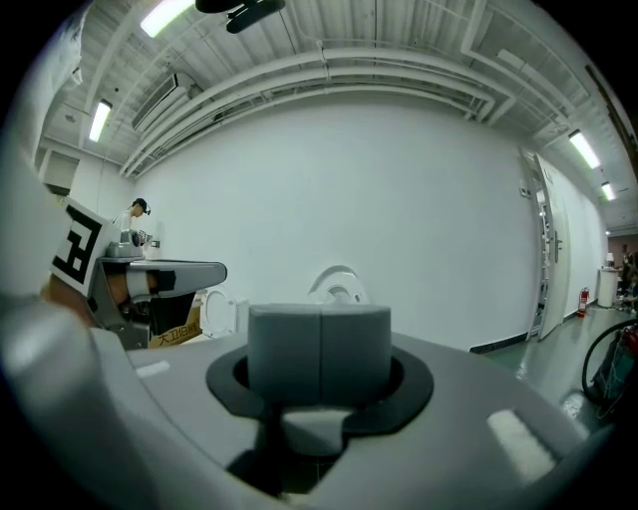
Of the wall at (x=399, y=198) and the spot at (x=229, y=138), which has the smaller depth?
wall at (x=399, y=198)
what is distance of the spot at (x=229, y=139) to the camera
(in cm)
121
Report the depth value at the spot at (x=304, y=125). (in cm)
106
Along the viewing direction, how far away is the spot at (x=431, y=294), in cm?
86
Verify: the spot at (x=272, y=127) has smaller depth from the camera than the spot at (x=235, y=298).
No.
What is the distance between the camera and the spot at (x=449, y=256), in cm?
84
